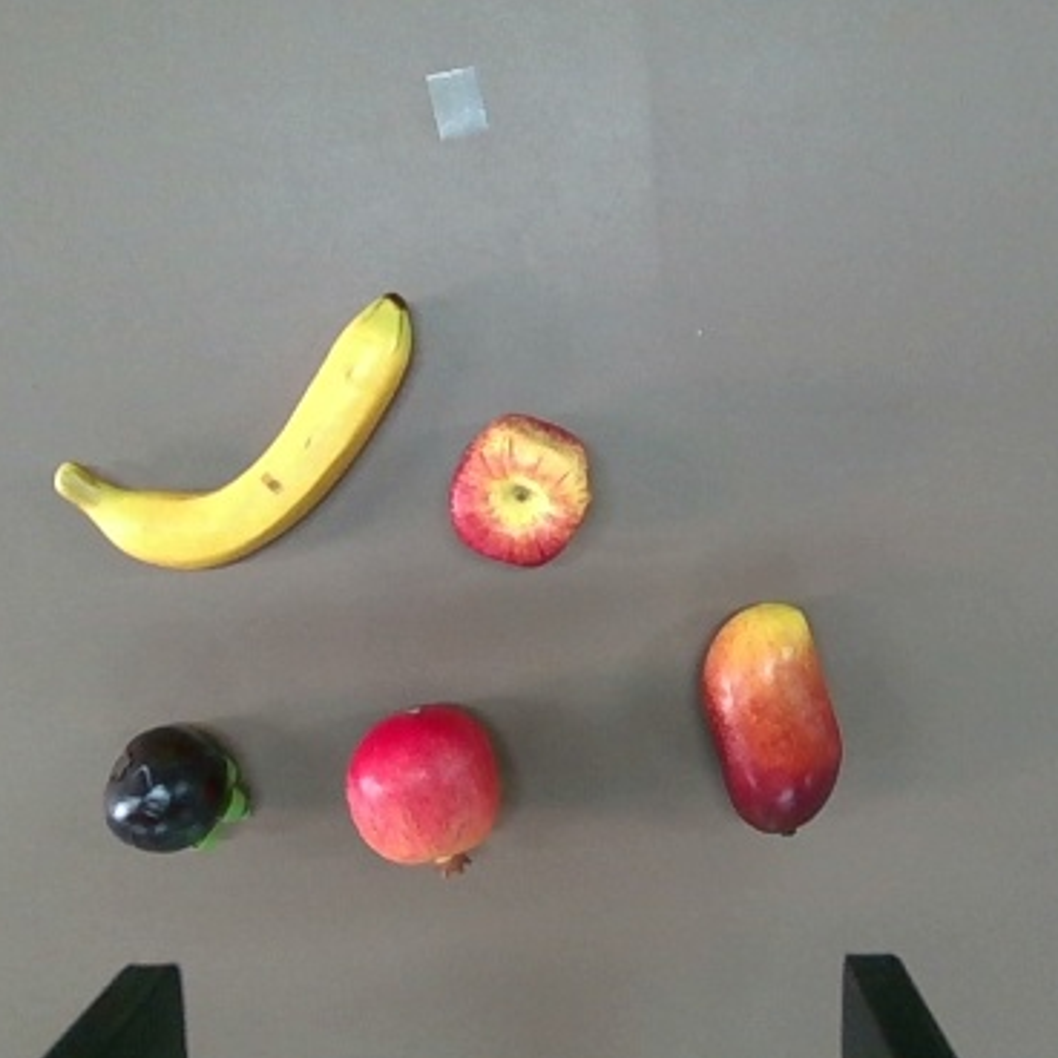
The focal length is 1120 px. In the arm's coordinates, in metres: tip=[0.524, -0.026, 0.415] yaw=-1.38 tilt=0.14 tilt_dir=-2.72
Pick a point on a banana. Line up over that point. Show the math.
Banana: at (217, 527)
Going straight down, the gripper lands at: (544, 524)
Error right in the image ≈ -0.159 m
Error up in the image ≈ -0.002 m
Image right, in the arm's axes = (cos(yaw), sin(yaw)) = (cos(-1.38), sin(-1.38)) = (0.190, -0.982)
Image up, in the arm's axes = (-sin(yaw), cos(yaw)) = (0.982, 0.190)
Move = error right × image right + error up × image up = -0.159 × (0.190, -0.982) + (-0.002) × (0.982, 0.190) = (-0.032, 0.156) m
Goal = tip + move = (0.524, -0.026) + (-0.032, 0.156) = (0.492, 0.130) m
Distance to move = √((-0.032)² + 0.156²) = 0.159 m
Lined up already (within 0.02 m)? 0.159 ≥ 0.02, so no
